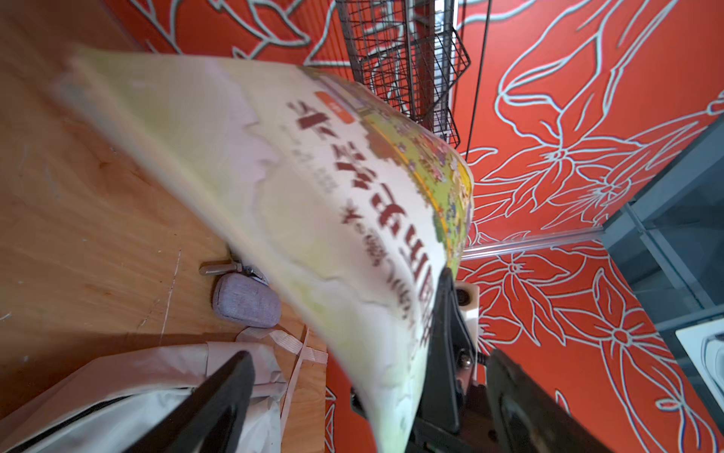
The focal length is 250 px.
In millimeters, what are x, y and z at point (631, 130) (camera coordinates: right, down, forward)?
(535, -165, 513)

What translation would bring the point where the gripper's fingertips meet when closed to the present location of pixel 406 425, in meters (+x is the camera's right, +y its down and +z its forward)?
(0.018, 0.034, 0.016)

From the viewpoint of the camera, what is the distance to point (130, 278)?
269mm

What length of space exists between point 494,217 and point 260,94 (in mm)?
784

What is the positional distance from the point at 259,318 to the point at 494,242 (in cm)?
77.4

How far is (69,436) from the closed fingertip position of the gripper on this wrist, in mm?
233

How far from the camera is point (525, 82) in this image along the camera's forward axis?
41.9cm

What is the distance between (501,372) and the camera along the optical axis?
3.30 inches

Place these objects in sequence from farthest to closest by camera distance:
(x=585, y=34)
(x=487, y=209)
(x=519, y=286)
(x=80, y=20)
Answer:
(x=519, y=286) > (x=487, y=209) > (x=585, y=34) > (x=80, y=20)

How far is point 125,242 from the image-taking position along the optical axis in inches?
10.61

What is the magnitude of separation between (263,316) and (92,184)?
0.917 feet

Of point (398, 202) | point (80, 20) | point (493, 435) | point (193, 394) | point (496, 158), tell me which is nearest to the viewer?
point (193, 394)

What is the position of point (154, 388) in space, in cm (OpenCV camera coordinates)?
(-20.3, 15.1, 24.1)

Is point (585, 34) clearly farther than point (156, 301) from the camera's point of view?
Yes

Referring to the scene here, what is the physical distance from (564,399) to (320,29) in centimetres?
96.1

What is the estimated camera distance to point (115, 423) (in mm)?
201

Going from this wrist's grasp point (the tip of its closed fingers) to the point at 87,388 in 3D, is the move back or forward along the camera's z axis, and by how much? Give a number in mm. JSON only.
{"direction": "forward", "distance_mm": 115}

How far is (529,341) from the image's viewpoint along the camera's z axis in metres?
0.75

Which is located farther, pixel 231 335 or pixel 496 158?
pixel 496 158

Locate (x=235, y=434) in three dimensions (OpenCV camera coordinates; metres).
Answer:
(-0.043, 0.066, 0.083)

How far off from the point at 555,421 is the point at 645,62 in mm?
592

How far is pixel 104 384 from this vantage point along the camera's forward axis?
0.22m

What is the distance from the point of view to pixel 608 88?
437 mm

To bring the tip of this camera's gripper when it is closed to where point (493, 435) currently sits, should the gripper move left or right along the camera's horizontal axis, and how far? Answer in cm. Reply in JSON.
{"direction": "right", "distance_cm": 7.0}

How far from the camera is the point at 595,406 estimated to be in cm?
65.2

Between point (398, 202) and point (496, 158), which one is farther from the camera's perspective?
point (496, 158)

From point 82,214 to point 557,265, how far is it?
3.558 feet
